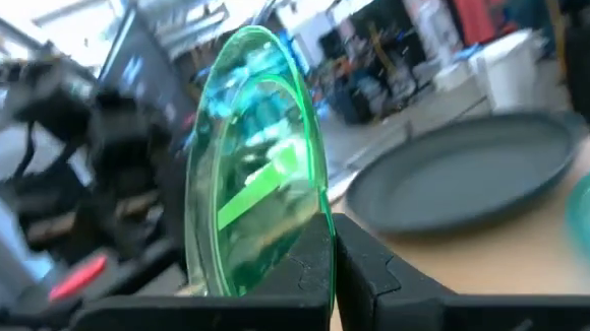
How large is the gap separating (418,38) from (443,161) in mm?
4636

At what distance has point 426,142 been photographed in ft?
1.124

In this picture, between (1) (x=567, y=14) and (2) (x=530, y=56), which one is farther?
(2) (x=530, y=56)

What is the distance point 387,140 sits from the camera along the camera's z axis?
11.786 ft

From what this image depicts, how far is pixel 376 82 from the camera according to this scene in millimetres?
4587

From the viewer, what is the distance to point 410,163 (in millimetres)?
334

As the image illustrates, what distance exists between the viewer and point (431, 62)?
440.9 cm

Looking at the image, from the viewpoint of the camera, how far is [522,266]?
0.181 m

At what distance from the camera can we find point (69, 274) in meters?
1.085

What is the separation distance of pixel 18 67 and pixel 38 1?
434.1cm

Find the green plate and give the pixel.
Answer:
(254, 157)

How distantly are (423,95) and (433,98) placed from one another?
35.3 centimetres

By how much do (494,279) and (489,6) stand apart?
16.107 ft

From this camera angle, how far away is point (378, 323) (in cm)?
6.0

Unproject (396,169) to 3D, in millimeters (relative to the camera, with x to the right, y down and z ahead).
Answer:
(104, 4, 337)

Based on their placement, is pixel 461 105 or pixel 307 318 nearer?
pixel 307 318

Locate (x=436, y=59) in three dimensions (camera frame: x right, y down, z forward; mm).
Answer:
(1912, -1430, 4392)
